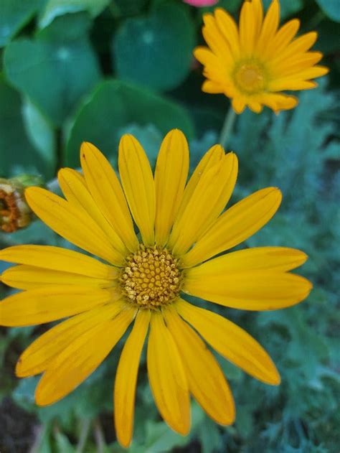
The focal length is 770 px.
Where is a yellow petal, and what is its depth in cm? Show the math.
Location: (129, 379)
Endpoints: (119, 442), (139, 310)
Size in pixels = sqrt((139 - 119)**2 + (442 - 310)**2) = 134 px
Actual size ~ 3.2 cm
Distance = focal length * actual size / size in pixels = 770 * 3.2 / 134 = 18.4 cm
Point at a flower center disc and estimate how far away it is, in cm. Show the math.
Location: (150, 277)
Endpoints: (148, 248), (154, 307)
Size in pixels = sqrt((154 - 148)**2 + (307 - 248)**2) = 59 px
Actual size ~ 1.6 cm
Distance = focal length * actual size / size in pixels = 770 * 1.6 / 59 = 20.9 cm
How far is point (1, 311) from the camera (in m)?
0.18
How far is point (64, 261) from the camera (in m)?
0.19
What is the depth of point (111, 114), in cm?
28.4
